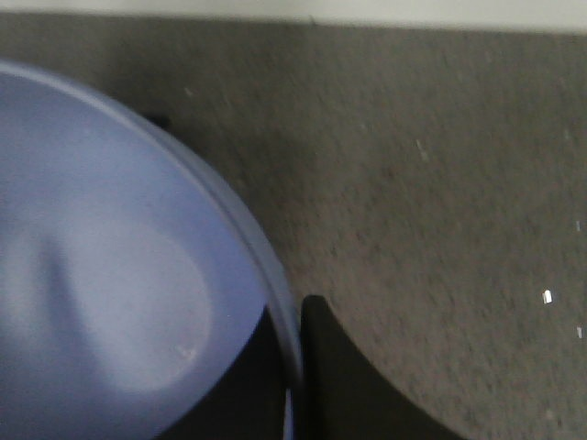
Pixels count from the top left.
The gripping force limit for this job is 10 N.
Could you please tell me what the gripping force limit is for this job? The gripping force limit is 10 N.
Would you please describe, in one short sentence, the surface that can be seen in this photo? It is a dark grey-brown surface with small pale speckles, like a countertop.
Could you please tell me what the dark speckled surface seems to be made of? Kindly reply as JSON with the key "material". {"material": "stone or a stone-like laminate"}
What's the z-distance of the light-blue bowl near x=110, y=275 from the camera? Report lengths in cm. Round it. About 15 centimeters.
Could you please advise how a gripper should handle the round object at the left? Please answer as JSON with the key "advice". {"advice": "Grip it gently by the rim and keep it level while lifting, in case it is fragile or holds something."}
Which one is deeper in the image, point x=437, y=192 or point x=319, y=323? Point x=437, y=192, I'd say.
